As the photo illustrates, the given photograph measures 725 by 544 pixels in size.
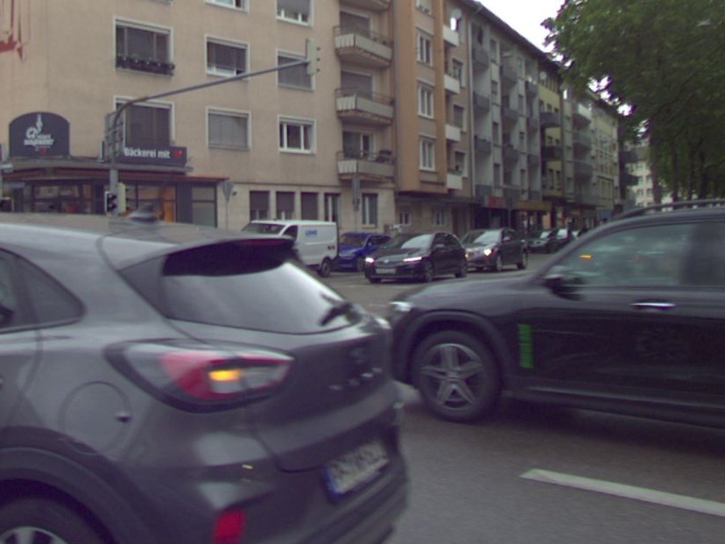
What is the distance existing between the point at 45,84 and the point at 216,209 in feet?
29.6

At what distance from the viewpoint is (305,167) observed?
38956 mm

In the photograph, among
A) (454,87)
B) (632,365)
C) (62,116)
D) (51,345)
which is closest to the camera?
(51,345)

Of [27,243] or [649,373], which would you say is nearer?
[649,373]

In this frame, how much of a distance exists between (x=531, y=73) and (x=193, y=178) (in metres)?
47.1

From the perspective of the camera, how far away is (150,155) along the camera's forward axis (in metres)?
31.5

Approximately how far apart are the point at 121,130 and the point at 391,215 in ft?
70.0

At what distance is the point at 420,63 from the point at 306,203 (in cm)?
1261

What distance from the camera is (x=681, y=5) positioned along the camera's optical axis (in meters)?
47.5

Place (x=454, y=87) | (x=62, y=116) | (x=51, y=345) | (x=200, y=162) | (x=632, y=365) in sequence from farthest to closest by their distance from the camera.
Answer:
(x=454, y=87), (x=200, y=162), (x=62, y=116), (x=632, y=365), (x=51, y=345)

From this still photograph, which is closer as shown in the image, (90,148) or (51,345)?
(51,345)

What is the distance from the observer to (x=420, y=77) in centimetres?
4634

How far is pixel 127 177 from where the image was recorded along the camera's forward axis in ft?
96.5

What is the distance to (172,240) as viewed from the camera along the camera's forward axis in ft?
106

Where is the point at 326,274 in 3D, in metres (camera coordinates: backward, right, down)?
(-31.87, -1.34, 0.08)

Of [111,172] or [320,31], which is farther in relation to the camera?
[320,31]

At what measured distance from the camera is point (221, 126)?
34294 millimetres

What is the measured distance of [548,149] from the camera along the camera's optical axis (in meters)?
80.8

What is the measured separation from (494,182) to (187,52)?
112 feet

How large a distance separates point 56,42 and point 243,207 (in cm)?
1064

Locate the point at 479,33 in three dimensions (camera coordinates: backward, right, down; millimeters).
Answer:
(-60412, 7641, -15580)

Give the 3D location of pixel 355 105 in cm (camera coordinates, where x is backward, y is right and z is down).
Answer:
(-4303, -35, -787)

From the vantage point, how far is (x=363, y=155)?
4402 cm
